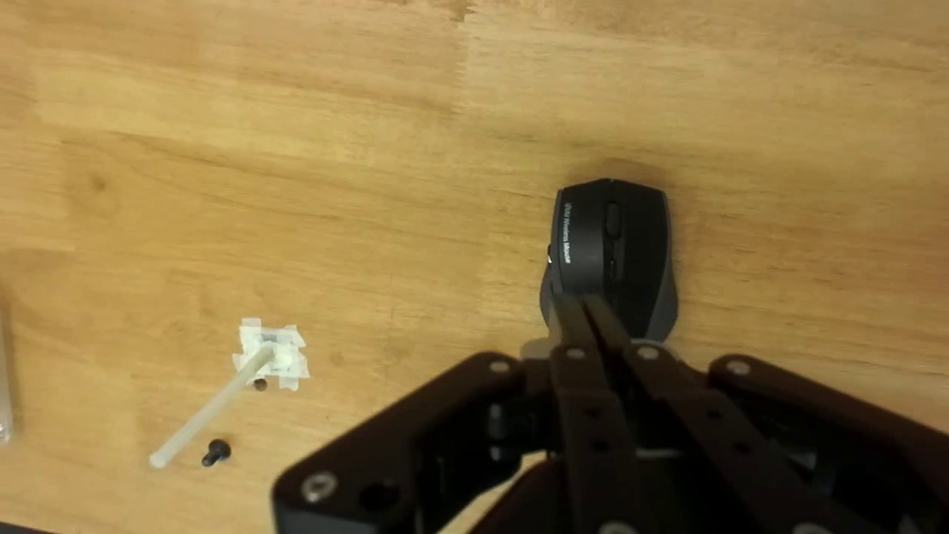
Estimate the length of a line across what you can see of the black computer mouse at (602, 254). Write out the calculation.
Physical span ≈ 5.9 cm
Endpoints: (549, 246), (671, 266)
Apparent span = √((671 − 549)² + (266 − 246)²) = 124 px
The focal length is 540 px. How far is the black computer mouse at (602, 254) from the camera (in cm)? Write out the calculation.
Distance = focal length × physical span ÷ apparent span = 540 × 5.9 ÷ 124 = 25.7 cm
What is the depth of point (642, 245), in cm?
26.0
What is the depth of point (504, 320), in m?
0.313
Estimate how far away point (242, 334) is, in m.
0.340
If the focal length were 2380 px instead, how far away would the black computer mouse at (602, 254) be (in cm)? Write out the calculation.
Distance = focal length × physical span ÷ apparent span = 2380 × 5.9 ÷ 124 = 113.2 cm
